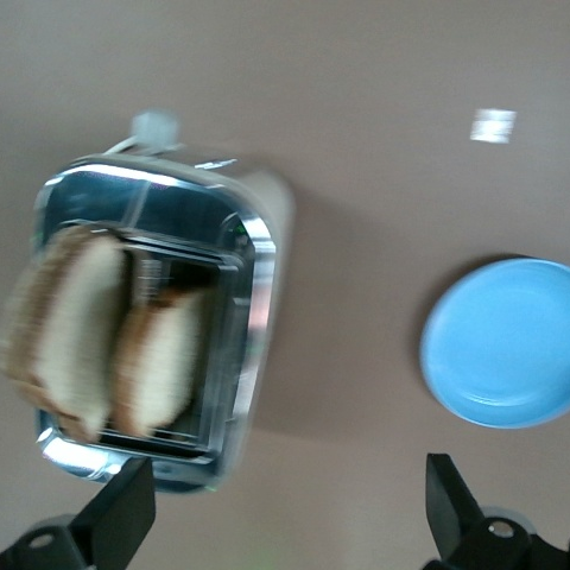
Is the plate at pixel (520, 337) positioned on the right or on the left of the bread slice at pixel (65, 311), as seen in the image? right
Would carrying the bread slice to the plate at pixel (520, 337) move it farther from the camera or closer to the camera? farther
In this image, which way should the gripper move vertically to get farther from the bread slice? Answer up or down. down
